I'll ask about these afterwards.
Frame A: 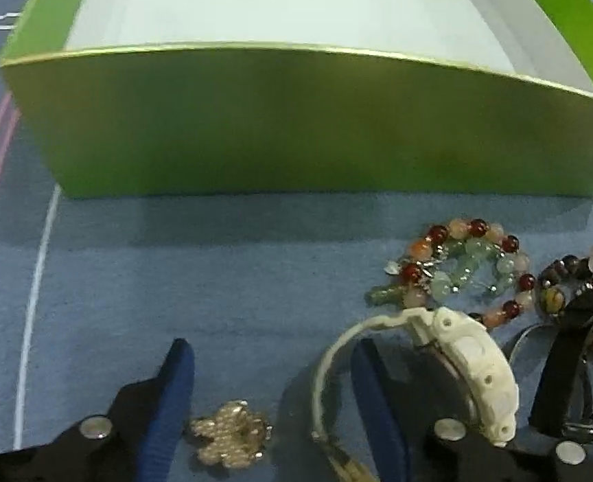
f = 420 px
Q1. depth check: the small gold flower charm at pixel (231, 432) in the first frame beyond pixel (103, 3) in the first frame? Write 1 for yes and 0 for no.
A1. 0

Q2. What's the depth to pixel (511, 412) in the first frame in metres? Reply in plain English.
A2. Looks like 0.102 m.

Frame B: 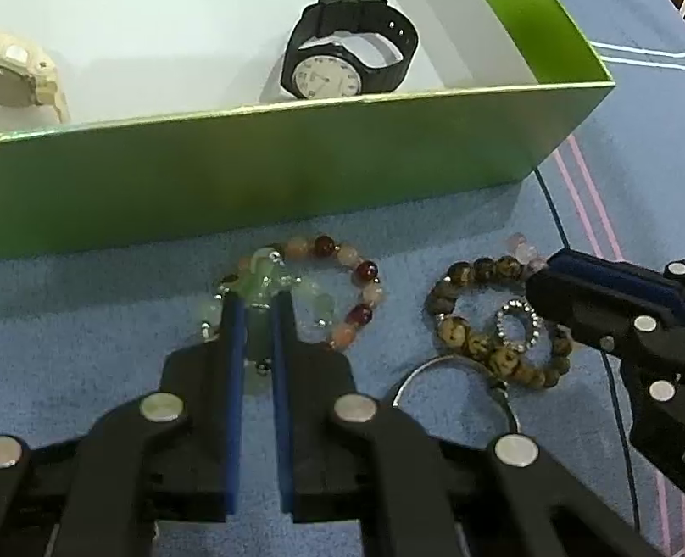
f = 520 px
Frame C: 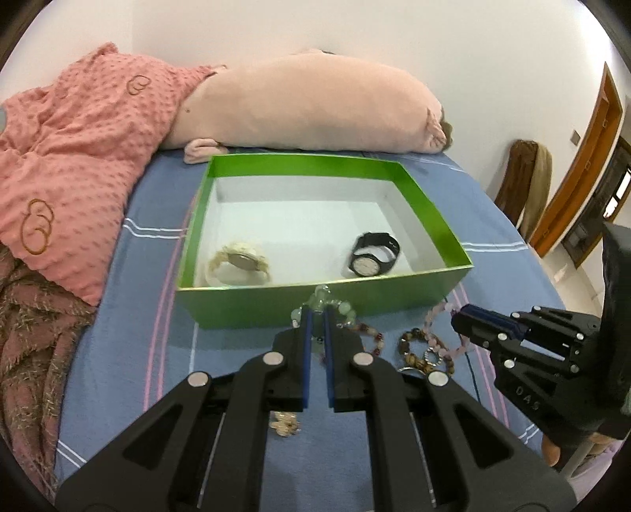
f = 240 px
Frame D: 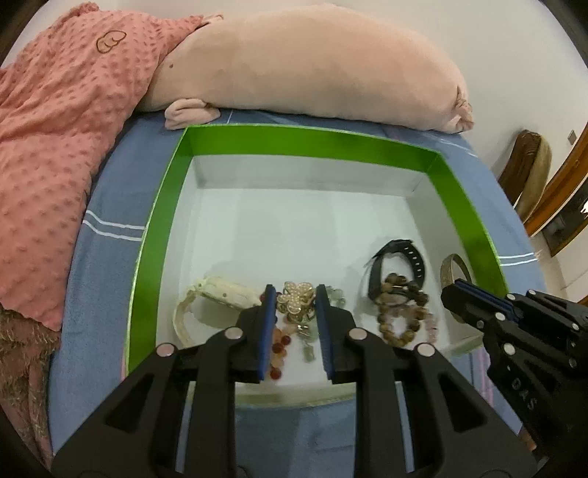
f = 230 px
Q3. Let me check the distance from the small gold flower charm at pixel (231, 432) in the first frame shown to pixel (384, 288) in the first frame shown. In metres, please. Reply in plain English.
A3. It comes to 0.074 m.

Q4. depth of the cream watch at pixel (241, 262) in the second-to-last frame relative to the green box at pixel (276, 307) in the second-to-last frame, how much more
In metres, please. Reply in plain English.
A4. 0.046 m.

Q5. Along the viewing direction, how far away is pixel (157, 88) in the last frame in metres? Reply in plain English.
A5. Roughly 0.254 m.

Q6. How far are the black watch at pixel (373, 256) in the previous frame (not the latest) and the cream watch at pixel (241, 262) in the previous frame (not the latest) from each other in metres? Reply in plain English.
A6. That's roughly 0.139 m.

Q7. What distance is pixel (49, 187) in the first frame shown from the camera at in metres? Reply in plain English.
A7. Approximately 0.147 m.

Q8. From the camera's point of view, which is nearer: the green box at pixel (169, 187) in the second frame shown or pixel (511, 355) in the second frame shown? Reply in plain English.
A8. I'd say the green box at pixel (169, 187) in the second frame shown.

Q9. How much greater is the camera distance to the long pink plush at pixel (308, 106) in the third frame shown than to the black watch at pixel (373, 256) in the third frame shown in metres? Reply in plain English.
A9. That's about 0.133 m.

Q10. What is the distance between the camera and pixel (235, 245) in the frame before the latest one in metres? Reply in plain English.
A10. About 0.226 m from the camera.

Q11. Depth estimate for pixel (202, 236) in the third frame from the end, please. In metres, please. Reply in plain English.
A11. That's 0.183 m.

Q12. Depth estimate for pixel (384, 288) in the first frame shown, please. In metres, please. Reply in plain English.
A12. About 0.152 m.

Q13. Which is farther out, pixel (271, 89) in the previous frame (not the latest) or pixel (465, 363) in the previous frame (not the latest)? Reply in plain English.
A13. It's pixel (271, 89) in the previous frame (not the latest).

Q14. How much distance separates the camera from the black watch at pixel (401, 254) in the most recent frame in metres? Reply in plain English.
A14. 0.215 m.

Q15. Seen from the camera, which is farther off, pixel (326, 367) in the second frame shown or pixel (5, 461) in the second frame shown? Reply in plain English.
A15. The farther one is pixel (326, 367) in the second frame shown.

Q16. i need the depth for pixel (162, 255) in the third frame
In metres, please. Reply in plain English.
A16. Roughly 0.253 m from the viewpoint.

